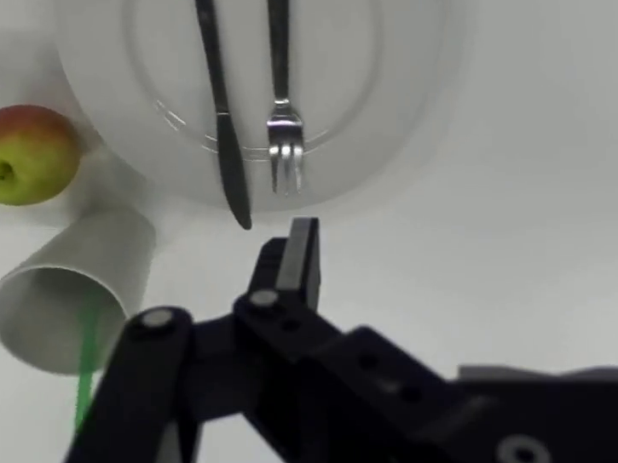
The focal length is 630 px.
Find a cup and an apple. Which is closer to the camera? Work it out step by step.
Cup: at (71, 286), depth ≈ 46.4 cm
Apple: at (20, 154), depth ≈ 39.1 cm
Compare the depths: 39.1 < 46.4
Closer: apple
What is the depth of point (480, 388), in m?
0.097
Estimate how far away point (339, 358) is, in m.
0.095
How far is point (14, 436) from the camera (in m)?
0.565
